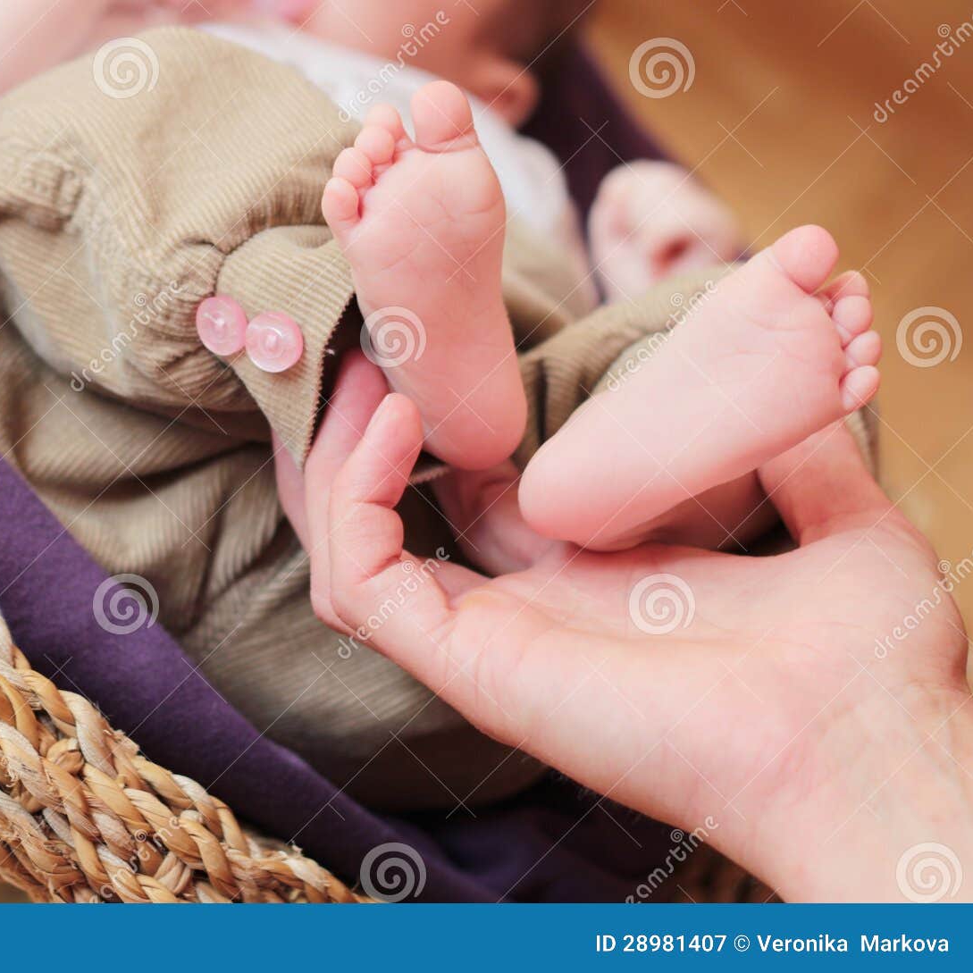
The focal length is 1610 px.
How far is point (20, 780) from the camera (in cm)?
29.2
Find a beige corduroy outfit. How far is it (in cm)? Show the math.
Pixel: (185, 418)
Edges: (36, 80), (471, 801)
Apparent size = √((471 - 36)² + (801 - 80)²) = 842 px
Real size ≈ 18.0 cm
Depth = focal length · real size / apparent size = 1610 · 18.0 / 842 = 34.4 cm
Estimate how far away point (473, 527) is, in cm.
34.9
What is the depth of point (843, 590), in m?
0.30
